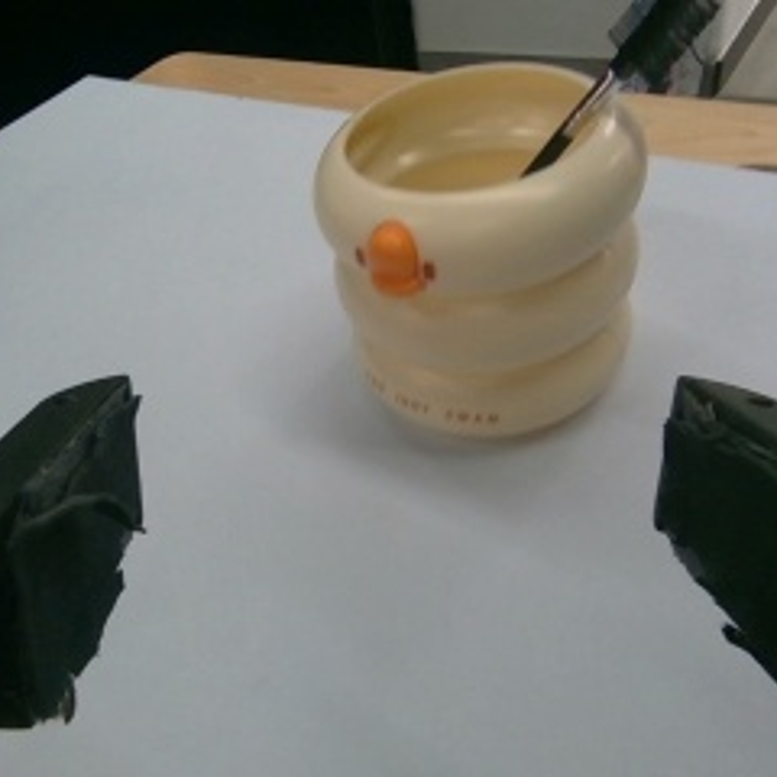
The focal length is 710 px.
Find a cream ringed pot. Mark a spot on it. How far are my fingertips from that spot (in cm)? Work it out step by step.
Where the fingertips would meet: at (387, 429), depth ~ 11.2 cm
Cream ringed pot: at (487, 247), depth ~ 18.9 cm
Ahead = object depth - fingertip depth = 18.9 - 11.2 = 7.7 cm
Right of the fingertips ~ 3.3 cm
Down from the fingertips ~ -4.4 cm
Total distance = sqrt(ahead**2 + right**2 + down**2) = sqrt(7.7**2 + 3.3**2 + (-4.4)**2) = 9.5 cm
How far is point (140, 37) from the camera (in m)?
1.273
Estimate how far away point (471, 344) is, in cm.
21.4
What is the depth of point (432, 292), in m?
0.202
